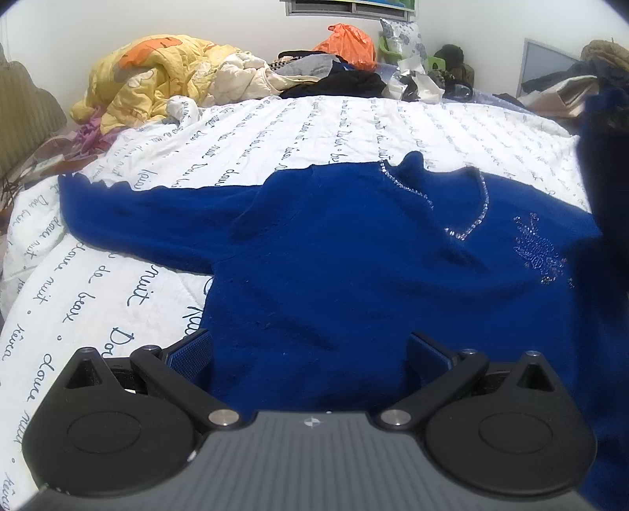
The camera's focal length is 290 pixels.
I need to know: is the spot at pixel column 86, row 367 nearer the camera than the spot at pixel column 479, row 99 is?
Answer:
Yes.
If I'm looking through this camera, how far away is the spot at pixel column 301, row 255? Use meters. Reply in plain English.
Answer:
About 0.241 m from the camera.
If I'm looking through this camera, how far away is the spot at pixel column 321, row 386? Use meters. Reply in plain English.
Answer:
Depth: 0.150 m.
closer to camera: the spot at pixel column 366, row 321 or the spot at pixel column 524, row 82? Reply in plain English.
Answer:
It looks like the spot at pixel column 366, row 321 is nearer.
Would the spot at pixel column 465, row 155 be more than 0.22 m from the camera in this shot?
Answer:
Yes.
